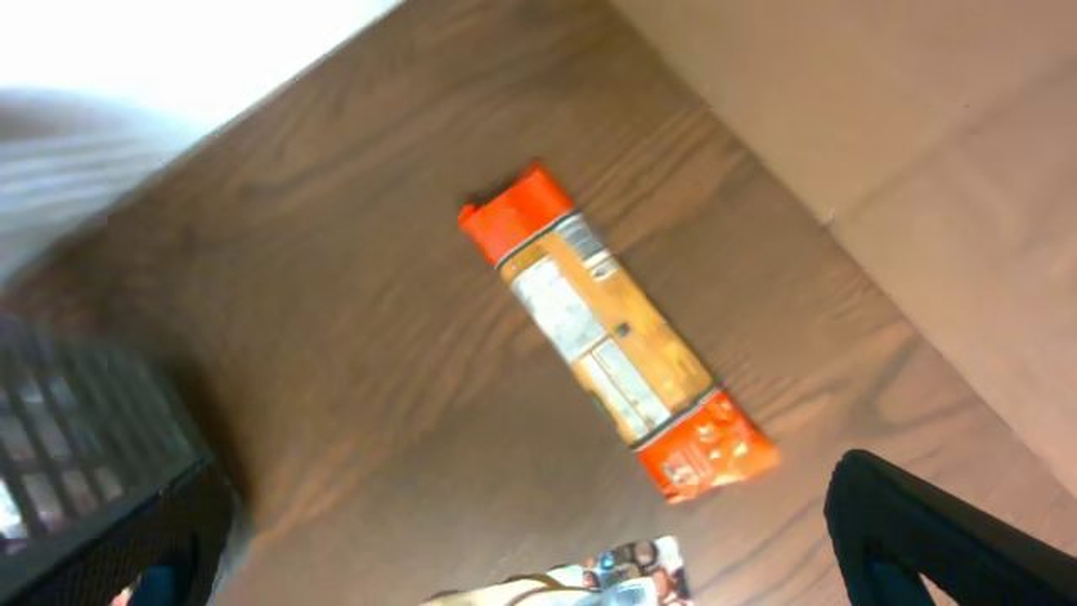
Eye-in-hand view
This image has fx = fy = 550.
narrower than 2 inches, the orange packet at pixel (x=700, y=448)?
no

What size is the orange packet at pixel (x=700, y=448) along its longest edge? Measure in inches.
My estimate is 11.4 inches.

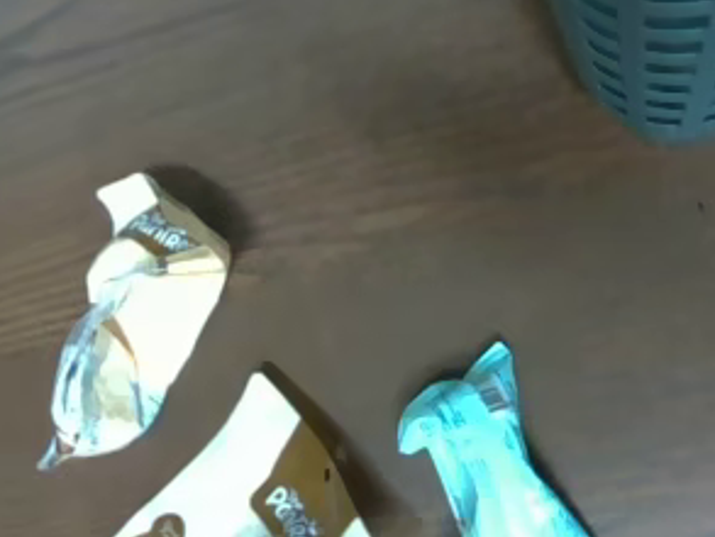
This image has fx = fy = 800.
What size is the cream packet at pixel (x=159, y=267) along its longest edge? Measure in inches.
My estimate is 6.4 inches.

